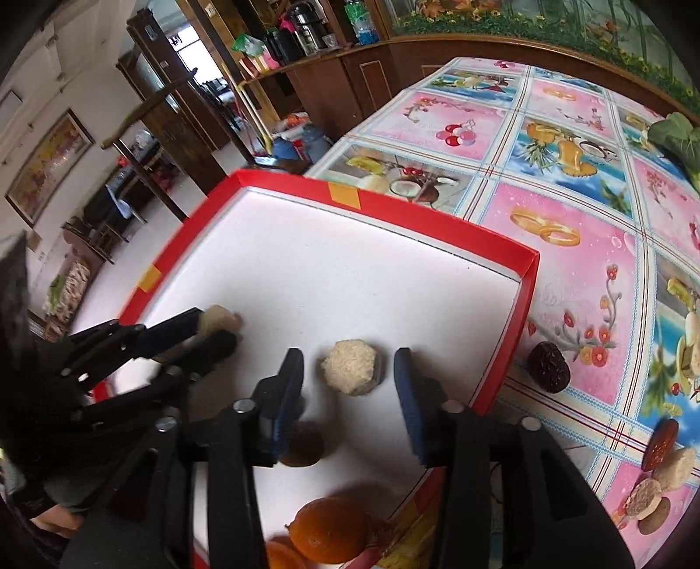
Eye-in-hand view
Query: Is the spot at [388, 279] or the spot at [138, 434] the nearer one? Reply in plain English.
Result: In the comparison between the spot at [388, 279] and the spot at [138, 434], the closer to the camera is the spot at [138, 434].
Query: Which is the more distant of the spot at [268, 441] and the spot at [326, 491]? Reply in plain English.
Result: Of the spot at [268, 441] and the spot at [326, 491], the more distant from the viewpoint is the spot at [326, 491].
Query: camera to the spot at [208, 412] distance pls
Reply in plain English.
Result: The spot at [208, 412] lies at roughly 139 millimetres from the camera.
